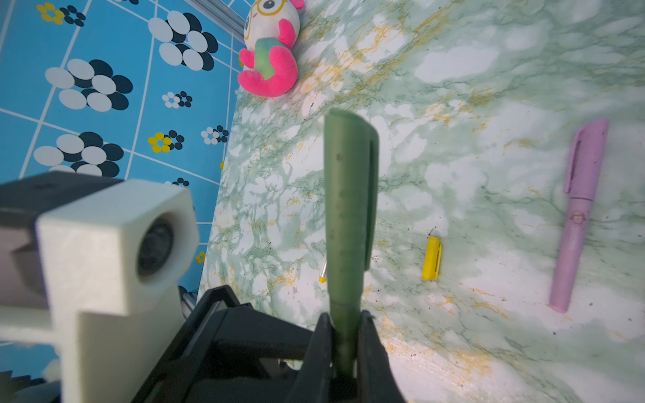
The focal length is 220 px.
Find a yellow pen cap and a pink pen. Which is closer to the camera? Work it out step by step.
Yellow pen cap: pixel (433, 252), depth ≈ 22.2 cm
Pink pen: pixel (590, 140), depth ≈ 16.5 cm
Compare the depths: 16.5 < 22.2
Closer: pink pen
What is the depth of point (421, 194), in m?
0.249
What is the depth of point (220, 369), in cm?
10.5
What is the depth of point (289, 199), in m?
0.395
